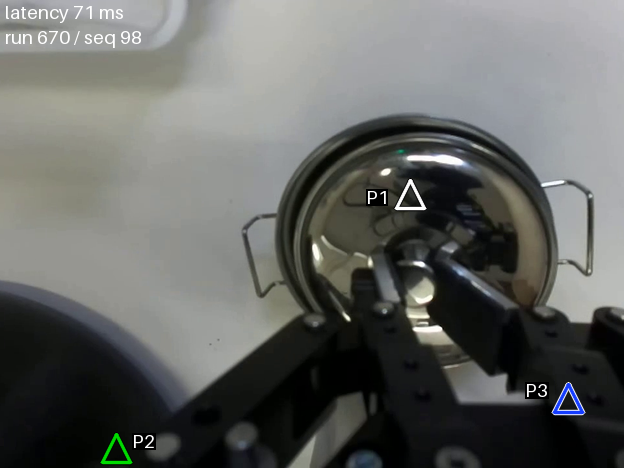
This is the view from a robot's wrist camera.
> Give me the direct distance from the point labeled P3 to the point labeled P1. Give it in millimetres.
88
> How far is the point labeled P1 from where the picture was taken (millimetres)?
164
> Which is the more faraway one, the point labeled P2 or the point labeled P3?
point labeled P2
